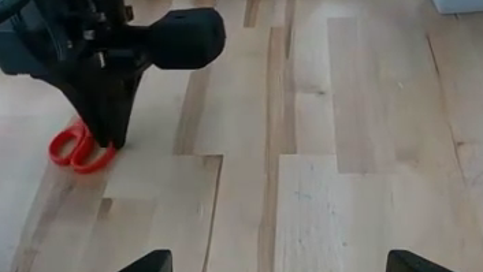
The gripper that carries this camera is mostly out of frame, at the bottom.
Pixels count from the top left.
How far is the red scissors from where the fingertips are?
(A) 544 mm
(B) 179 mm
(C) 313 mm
(C)
